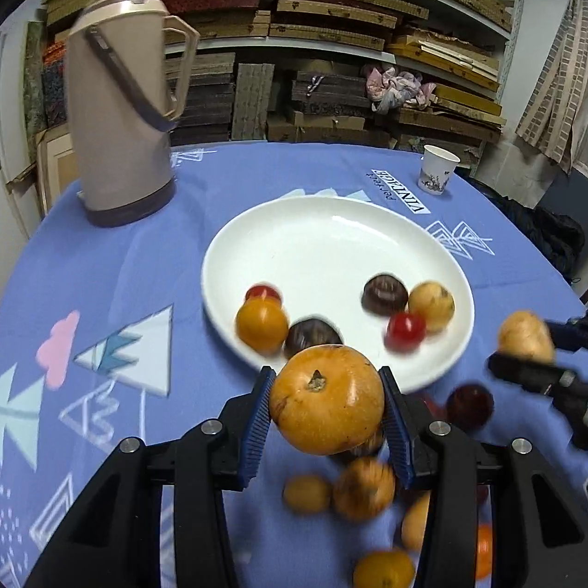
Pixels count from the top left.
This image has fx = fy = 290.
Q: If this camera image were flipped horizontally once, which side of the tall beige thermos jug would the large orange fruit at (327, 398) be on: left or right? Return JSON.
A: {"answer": "left"}
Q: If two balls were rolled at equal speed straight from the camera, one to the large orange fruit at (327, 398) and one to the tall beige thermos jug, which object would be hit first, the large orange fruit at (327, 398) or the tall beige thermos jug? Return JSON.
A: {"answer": "the large orange fruit"}
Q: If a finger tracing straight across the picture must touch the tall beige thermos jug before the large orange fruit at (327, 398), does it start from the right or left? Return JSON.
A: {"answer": "left"}
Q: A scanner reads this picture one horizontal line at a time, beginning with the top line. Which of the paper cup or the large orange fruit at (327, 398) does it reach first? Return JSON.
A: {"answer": "the paper cup"}
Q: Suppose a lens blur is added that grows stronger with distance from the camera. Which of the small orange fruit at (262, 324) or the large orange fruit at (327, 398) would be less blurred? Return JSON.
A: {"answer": "the large orange fruit"}
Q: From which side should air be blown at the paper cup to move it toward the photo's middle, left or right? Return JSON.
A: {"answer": "right"}
